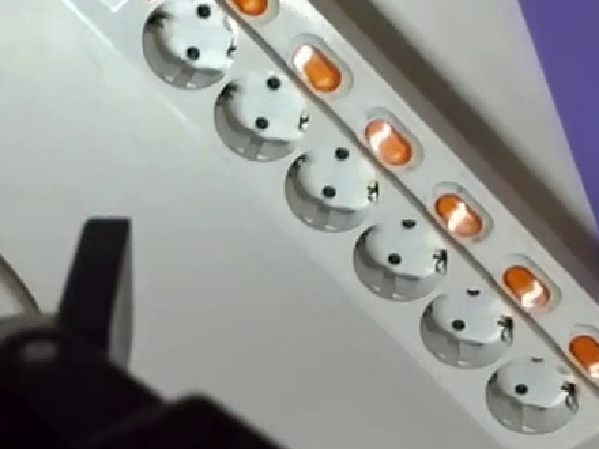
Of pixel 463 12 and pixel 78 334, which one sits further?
pixel 463 12

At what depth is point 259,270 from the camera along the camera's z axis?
486 mm

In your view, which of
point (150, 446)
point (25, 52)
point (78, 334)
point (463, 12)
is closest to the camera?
point (150, 446)

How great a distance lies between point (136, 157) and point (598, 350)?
0.221m

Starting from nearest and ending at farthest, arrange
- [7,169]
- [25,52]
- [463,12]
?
[463,12], [25,52], [7,169]

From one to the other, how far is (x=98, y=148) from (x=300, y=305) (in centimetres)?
12.4

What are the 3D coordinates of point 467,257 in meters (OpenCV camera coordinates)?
(0.070, 0.013, 0.428)

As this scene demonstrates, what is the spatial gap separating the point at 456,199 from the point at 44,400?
12.82 inches

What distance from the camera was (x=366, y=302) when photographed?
0.449m

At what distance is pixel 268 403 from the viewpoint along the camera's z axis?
522 mm

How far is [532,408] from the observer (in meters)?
0.476

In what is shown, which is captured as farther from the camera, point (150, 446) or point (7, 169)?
point (7, 169)

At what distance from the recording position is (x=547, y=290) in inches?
16.93

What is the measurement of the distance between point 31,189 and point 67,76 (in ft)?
0.211

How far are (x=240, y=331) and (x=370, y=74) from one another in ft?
0.546

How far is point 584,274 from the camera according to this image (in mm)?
437

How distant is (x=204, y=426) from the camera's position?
96mm

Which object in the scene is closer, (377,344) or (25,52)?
(25,52)

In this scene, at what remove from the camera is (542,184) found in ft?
1.460

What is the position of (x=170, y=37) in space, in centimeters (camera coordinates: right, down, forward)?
(-5.5, -7.9, 41.5)

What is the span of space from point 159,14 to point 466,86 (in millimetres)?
134

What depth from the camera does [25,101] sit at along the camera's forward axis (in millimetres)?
463

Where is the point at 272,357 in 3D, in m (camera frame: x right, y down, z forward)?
(-0.014, 0.066, 0.508)
